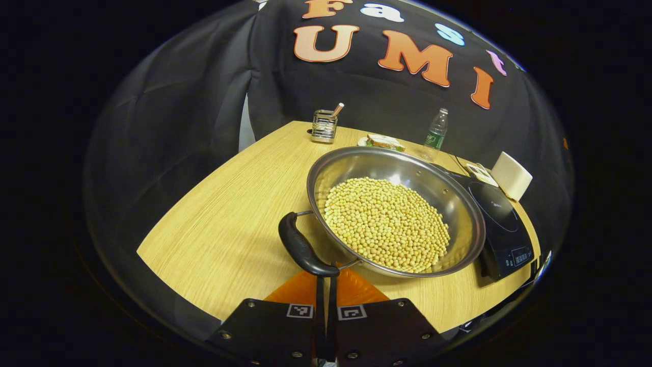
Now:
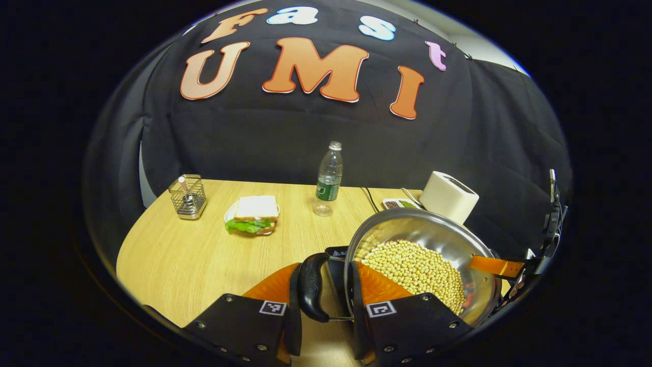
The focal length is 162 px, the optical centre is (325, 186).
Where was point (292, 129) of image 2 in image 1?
[401, 97]
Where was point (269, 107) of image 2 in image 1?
[382, 78]
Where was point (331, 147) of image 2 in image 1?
[441, 110]
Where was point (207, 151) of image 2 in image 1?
[321, 104]
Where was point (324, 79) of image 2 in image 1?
[424, 66]
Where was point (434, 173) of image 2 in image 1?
[503, 153]
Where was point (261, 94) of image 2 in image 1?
[376, 67]
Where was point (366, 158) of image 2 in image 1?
[452, 131]
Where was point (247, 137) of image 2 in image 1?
[364, 97]
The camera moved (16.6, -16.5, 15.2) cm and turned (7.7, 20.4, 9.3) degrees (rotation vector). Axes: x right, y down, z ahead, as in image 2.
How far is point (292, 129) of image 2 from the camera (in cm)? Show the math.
Match in image 1: (401, 97)
Lens distortion: too large to triangulate
Depth: about 55.8 cm
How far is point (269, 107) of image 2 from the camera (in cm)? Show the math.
Match in image 1: (382, 78)
Lens distortion: too large to triangulate
Depth: about 50.2 cm
